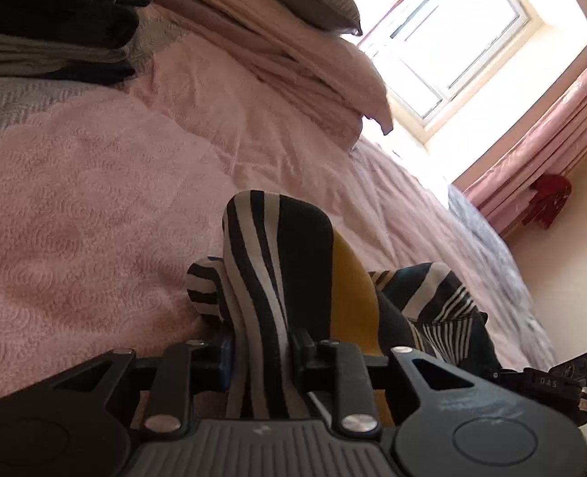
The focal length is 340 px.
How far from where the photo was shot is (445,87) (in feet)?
7.760

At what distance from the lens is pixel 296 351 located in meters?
0.107

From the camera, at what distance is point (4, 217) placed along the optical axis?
0.136 metres

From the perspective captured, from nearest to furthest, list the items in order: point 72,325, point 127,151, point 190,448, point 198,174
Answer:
1. point 190,448
2. point 72,325
3. point 127,151
4. point 198,174

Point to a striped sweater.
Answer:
[271,266]

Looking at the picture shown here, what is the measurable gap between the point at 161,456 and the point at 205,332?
0.148m

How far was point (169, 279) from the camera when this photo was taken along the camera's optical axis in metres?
0.198

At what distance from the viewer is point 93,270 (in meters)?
0.163

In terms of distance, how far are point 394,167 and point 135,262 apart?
2.598ft

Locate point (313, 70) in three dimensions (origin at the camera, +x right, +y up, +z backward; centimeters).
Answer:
(4.6, 33.4, -61.7)

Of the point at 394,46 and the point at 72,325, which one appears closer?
the point at 72,325

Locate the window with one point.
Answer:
(451, 46)

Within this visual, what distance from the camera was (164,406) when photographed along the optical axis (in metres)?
0.063

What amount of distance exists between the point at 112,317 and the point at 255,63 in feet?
1.907

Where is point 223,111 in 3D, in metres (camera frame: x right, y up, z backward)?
(-0.090, 0.169, -0.419)

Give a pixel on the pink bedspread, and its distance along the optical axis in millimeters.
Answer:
(46,212), 159 millimeters

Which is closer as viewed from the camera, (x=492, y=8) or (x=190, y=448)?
(x=190, y=448)

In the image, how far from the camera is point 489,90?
2.157 meters

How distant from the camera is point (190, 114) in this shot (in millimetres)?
369

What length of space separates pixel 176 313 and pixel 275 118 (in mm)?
410
